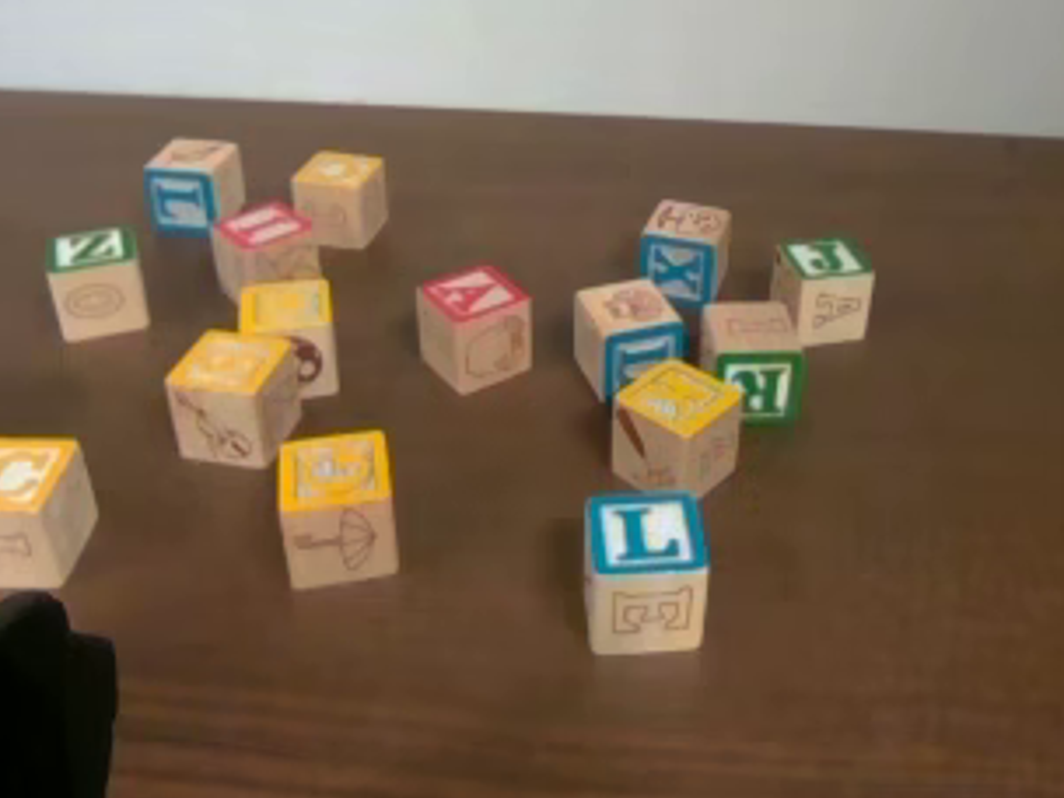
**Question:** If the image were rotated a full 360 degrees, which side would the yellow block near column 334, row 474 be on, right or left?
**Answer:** Left

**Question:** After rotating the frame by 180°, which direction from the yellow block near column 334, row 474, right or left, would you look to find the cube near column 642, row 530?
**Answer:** Left

